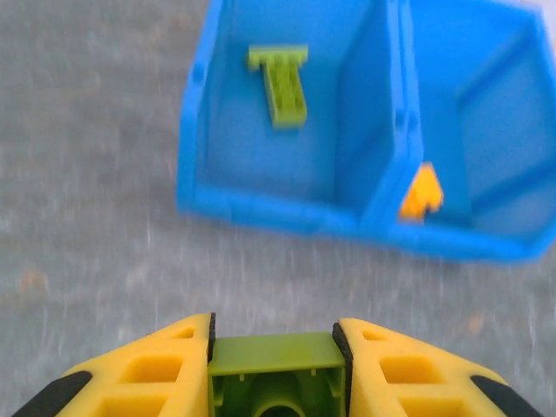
does the spot at x=442, y=193 sit closer to the lens than the spot at x=376, y=10 does
A. No
B. Yes
A. No
Check which of the spot at x=496, y=335 and the spot at x=380, y=125 is farther from the camera.
A. the spot at x=496, y=335
B. the spot at x=380, y=125
A. the spot at x=496, y=335
How much distance separates the camera from the spot at x=113, y=227?
A. 5 inches
B. 3 inches
C. 23 inches
D. 11 inches
D. 11 inches
The spot at x=184, y=233 is it farther from camera than the spot at x=228, y=401?
A. Yes
B. No
A. Yes
In three-dimensional space, how far apart are the spot at x=184, y=233 and the spot at x=442, y=193?
A. 20 inches
B. 10 inches
B. 10 inches
How far off is the spot at x=380, y=125 from the spot at x=376, y=10?
A. 8 inches
B. 3 inches
C. 5 inches
D. 2 inches
C. 5 inches
I'm wondering how far the spot at x=496, y=335 is from the spot at x=113, y=227.
A. 14 inches
B. 10 inches
A. 14 inches
